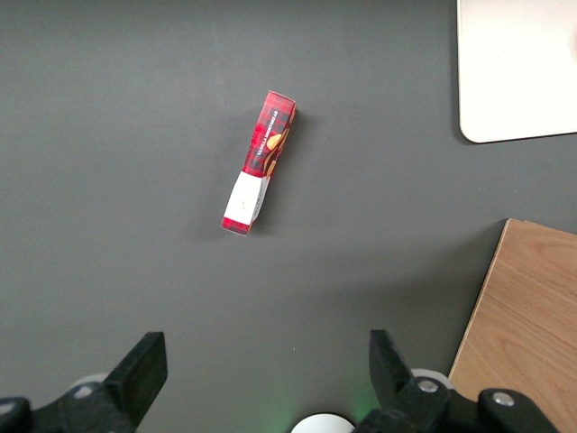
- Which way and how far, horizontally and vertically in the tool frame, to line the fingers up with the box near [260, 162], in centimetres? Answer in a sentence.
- The sideways and vertical offset from the gripper's axis to the box near [260, 162] is 3.0 centimetres left and 7.8 centimetres up.
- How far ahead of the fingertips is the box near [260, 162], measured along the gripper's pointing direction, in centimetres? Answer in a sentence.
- The axial distance from the jaws to the box near [260, 162] is 35.1 centimetres.
